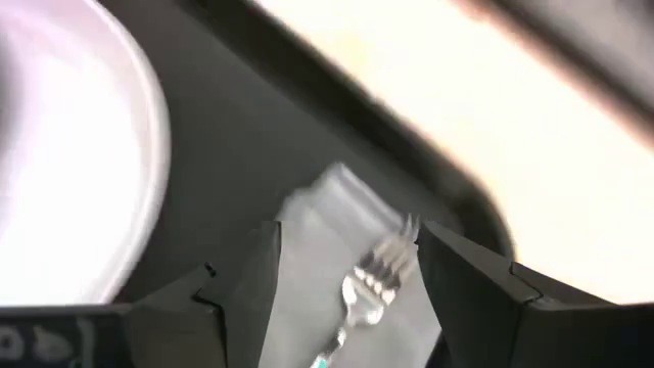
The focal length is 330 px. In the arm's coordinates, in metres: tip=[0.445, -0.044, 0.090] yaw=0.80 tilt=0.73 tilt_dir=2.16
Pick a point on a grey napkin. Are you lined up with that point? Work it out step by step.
Grey napkin: pixel (327, 240)
Spot straight below the gripper: (313, 267)
Gap right in the picture: about 0.009 m
Gap up in the picture: about 0.015 m
Picture right, in the arm's axes = (cos(yaw), sin(yaw)) = (cos(0.80), sin(0.80)) = (0.697, 0.717)
Picture up, in the arm's axes = (-sin(yaw), cos(yaw)) = (-0.717, 0.697)
Move = gap right * picture right + gap up * picture up = 0.009 * (0.697, 0.717) + 0.015 * (-0.717, 0.697) = (-0.004, 0.017) m
New position = tip + move = (0.445, -0.044) + (-0.004, 0.017) = (0.441, -0.027) m
Distance to move = sqrt((-0.004)^2 + 0.017^2) = 0.017 m
Lined up (within 0.02 m)? 0.017 < 0.02, so yes
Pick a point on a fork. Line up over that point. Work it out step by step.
Fork: pixel (360, 289)
Spot straight below the gripper: (313, 267)
Gap right in the picture: about 0.029 m
Gap up in the picture: about -0.012 m
Picture right, in the arm's axes = (cos(yaw), sin(yaw)) = (cos(0.80), sin(0.80)) = (0.697, 0.717)
Picture up, in the arm's axes = (-sin(yaw), cos(yaw)) = (-0.717, 0.697)
Move = gap right * picture right + gap up * picture up = 0.029 * (0.697, 0.717) + (-0.012) * (-0.717, 0.697) = (0.029, 0.012) m
New position = tip + move = (0.445, -0.044) + (0.029, 0.012) = (0.474, -0.032) m
Distance to move = sqrt(0.029^2 + 0.012^2) = 0.031 m
Lined up before moving (within 0.02 m)? 0.031 >= 0.02, so no
